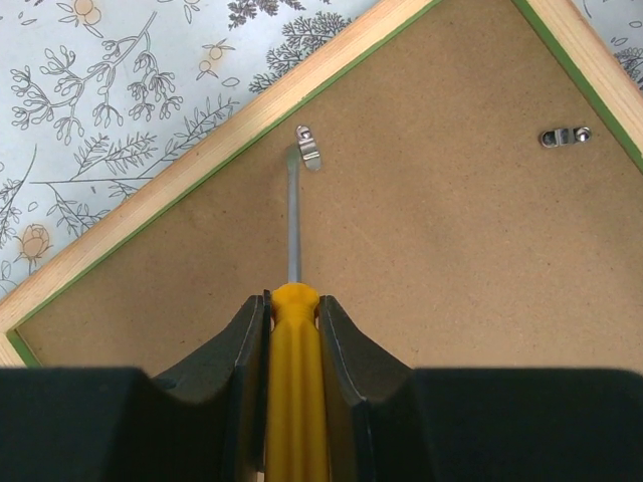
### What's the range from the camera to the surface at <55, 20> in cm?
23.2 cm

### Which is further off, the surface at <306, 46> or the surface at <395, 372>?
the surface at <306, 46>

### depth from camera for the surface at <212, 279>
In cm, please.
22.1 cm

### From the camera's point of view, is the surface at <39, 321> more than 30 cm away? Reply YES or NO.
NO

### What's the depth of the surface at <544, 230> in this frame in cm?
20.9 cm

